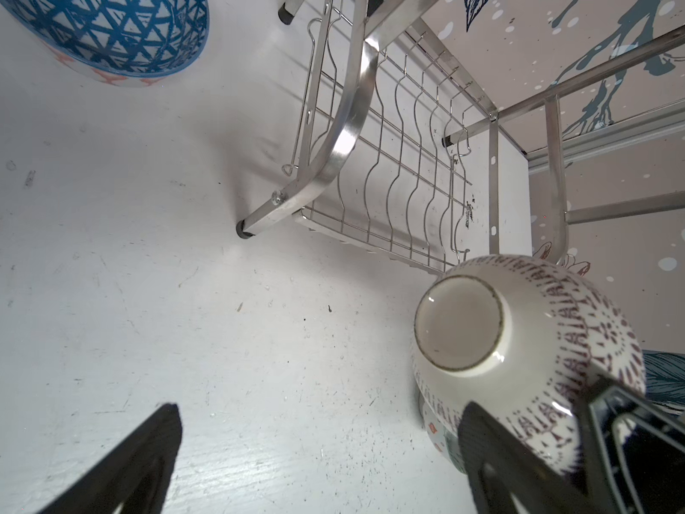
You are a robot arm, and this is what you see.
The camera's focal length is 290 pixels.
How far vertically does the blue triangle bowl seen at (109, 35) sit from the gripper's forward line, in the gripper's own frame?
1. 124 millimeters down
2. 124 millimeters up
2. 124 millimeters up
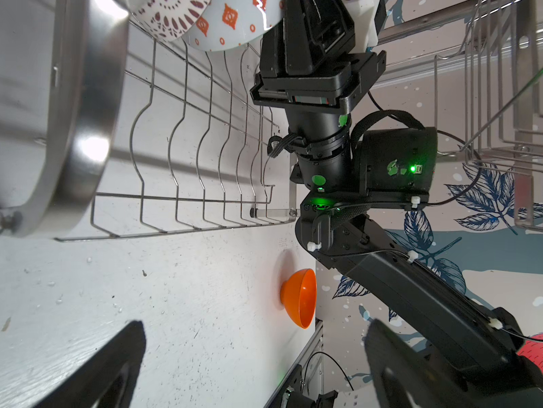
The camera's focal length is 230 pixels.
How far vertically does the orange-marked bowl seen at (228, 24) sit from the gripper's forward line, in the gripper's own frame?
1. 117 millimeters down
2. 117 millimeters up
2. 117 millimeters up
